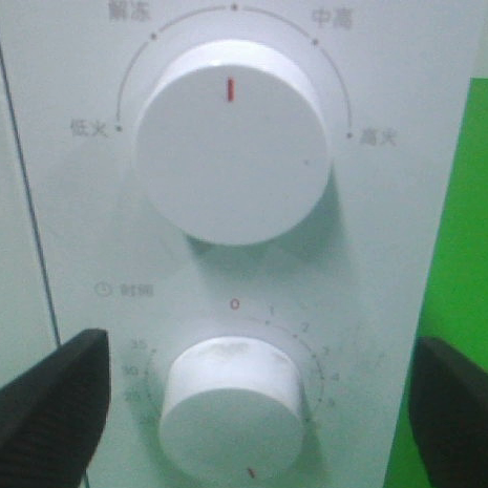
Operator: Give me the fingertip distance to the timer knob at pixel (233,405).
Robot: 0.5in
